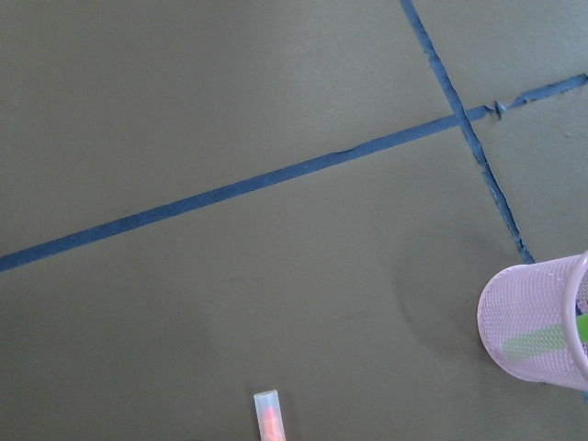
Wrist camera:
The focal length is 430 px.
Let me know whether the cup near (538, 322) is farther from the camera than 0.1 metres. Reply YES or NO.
YES.
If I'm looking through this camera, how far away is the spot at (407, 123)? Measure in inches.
13.3 inches.
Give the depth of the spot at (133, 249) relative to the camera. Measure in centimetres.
30.0 centimetres.
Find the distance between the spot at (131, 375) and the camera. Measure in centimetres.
28.2 centimetres.
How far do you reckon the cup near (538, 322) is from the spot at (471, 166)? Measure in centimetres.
13.7 centimetres.
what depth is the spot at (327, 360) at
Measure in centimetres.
29.3 centimetres.
